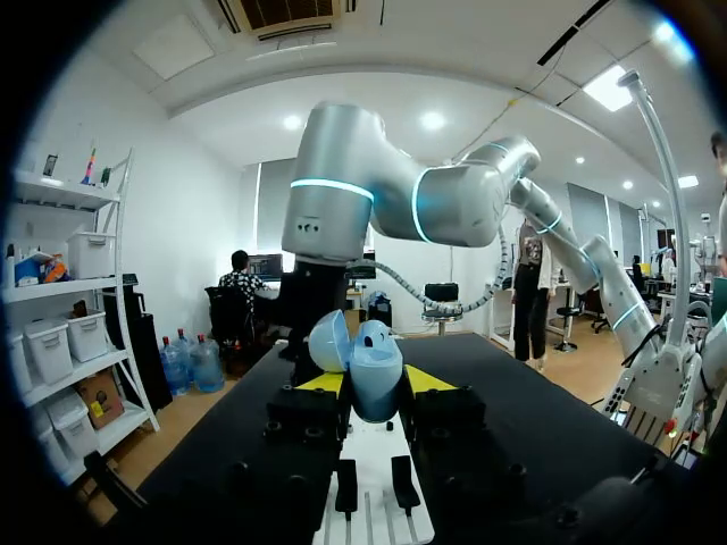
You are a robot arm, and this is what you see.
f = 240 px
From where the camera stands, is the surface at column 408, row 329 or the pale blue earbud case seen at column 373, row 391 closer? Between the surface at column 408, row 329 and the pale blue earbud case seen at column 373, row 391, the lens is nearest to the pale blue earbud case seen at column 373, row 391.
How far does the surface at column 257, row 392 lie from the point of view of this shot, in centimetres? From the lens, the surface at column 257, row 392 is about 40.8 centimetres away.
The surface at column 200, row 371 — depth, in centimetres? The distance from the camera to the surface at column 200, row 371 is 143.2 centimetres.
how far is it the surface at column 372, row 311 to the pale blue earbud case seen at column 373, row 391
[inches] The distance of the surface at column 372, row 311 from the pale blue earbud case seen at column 373, row 391 is about 100.7 inches.
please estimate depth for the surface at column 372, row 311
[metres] In this image, the depth of the surface at column 372, row 311 is roughly 2.641 metres.
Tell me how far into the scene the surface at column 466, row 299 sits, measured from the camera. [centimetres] Seen from the camera, the surface at column 466, row 299 lies at a depth of 291.8 centimetres.
